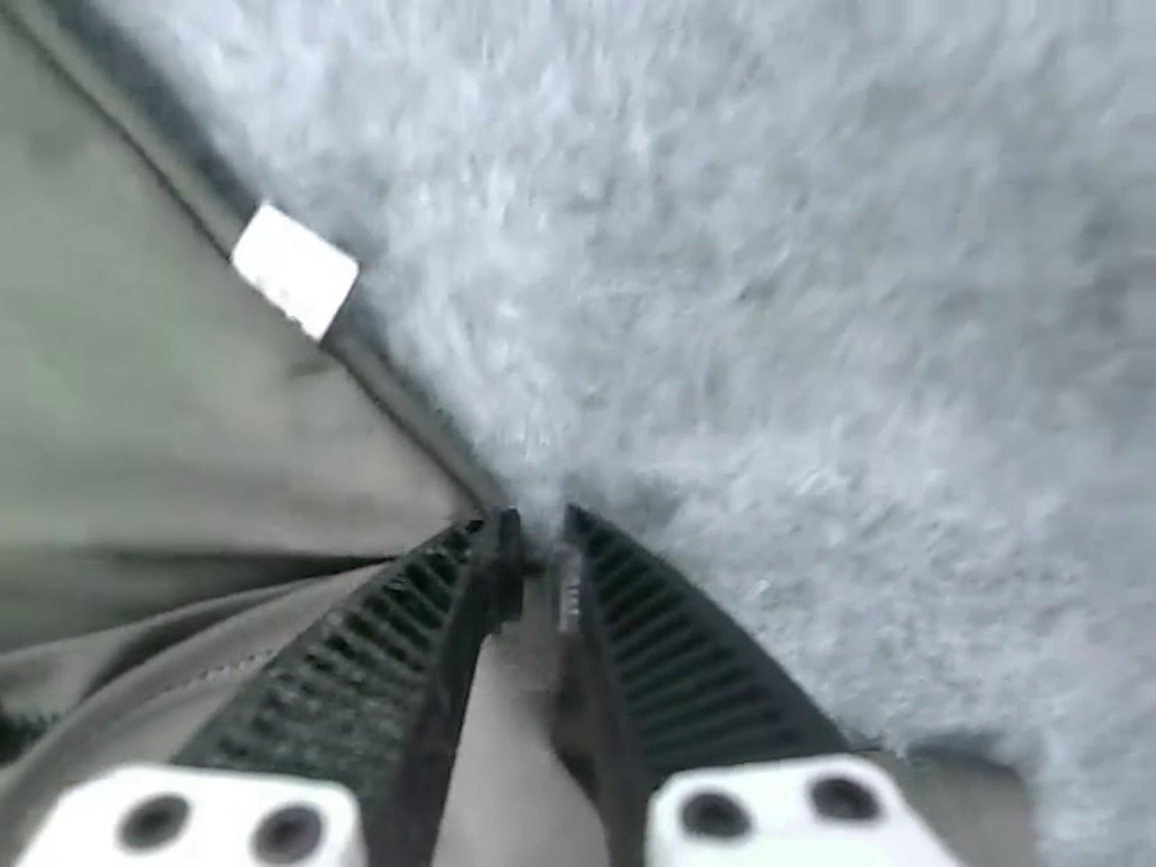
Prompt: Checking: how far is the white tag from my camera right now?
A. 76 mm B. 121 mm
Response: B

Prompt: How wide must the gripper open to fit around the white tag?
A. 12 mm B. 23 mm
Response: A

